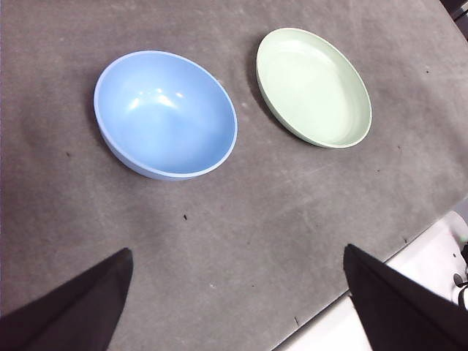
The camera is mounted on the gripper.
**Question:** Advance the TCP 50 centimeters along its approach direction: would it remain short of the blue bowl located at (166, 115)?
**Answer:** no

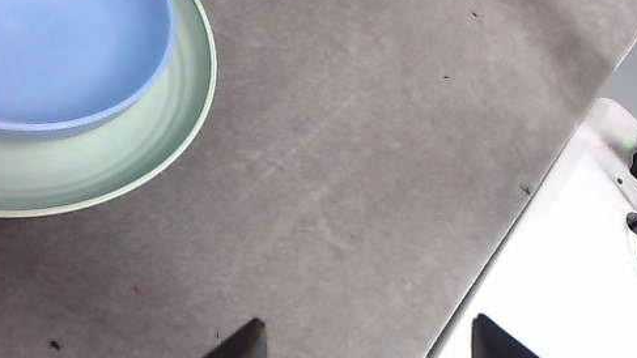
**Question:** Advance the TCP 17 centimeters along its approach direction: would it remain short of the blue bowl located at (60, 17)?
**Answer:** yes

